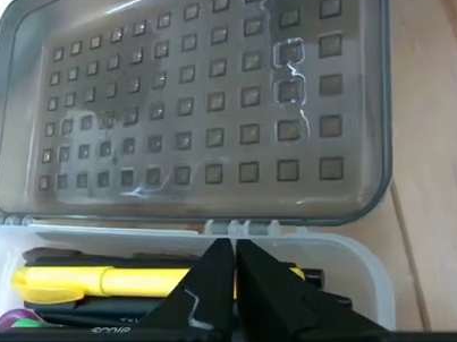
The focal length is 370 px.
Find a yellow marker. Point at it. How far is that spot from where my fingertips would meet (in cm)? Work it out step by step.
Where the fingertips would meet: pixel (233, 254), depth ≈ 11.0 cm
Yellow marker: pixel (106, 280), depth ≈ 15.2 cm
Forward = object depth - fingertip depth = 15.2 - 11.0 = 4.2 cm
Right of the fingertips ≈ -4.9 cm
Down from the fingertips ≈ 1.8 cm
Total distance = √(forward² + right² + down²) = √(4.2² + (-4.9)² + 1.8²) = 6.7 cm
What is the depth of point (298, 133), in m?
0.155
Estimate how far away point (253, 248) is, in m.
0.098
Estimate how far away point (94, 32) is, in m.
0.234
